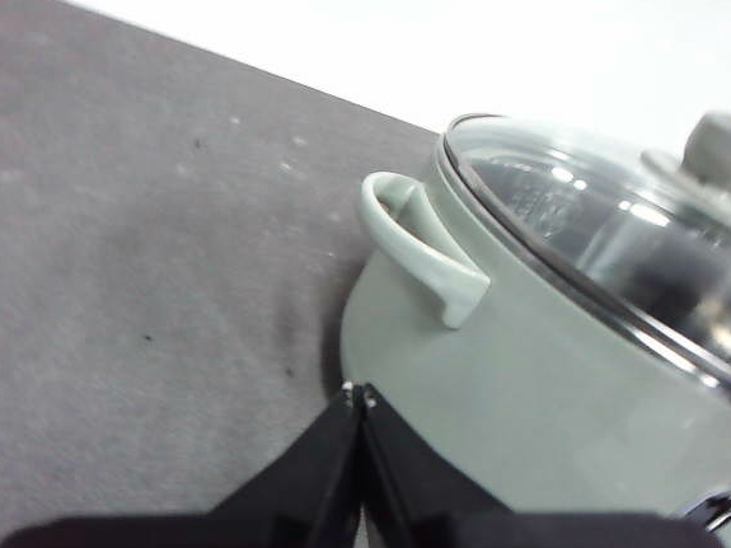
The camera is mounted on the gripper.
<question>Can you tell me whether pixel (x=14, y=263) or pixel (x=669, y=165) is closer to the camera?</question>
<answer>Pixel (x=669, y=165) is nearer the lens.</answer>
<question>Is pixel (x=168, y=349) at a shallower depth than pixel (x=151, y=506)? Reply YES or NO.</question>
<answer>NO.</answer>
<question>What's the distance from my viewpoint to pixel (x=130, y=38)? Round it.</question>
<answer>I'd estimate 0.62 m.</answer>
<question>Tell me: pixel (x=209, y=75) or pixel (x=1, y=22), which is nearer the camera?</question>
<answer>Looks like pixel (x=1, y=22).</answer>
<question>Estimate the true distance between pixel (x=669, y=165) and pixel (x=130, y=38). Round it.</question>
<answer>Looks like 0.56 m.</answer>
